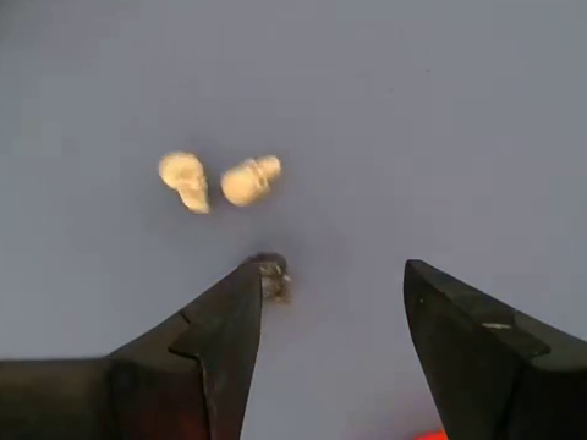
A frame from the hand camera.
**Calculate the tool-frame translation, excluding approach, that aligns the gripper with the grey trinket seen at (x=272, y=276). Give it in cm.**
left 1.9 cm, down 2.4 cm

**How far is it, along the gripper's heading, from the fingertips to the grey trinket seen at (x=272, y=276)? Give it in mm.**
48 mm

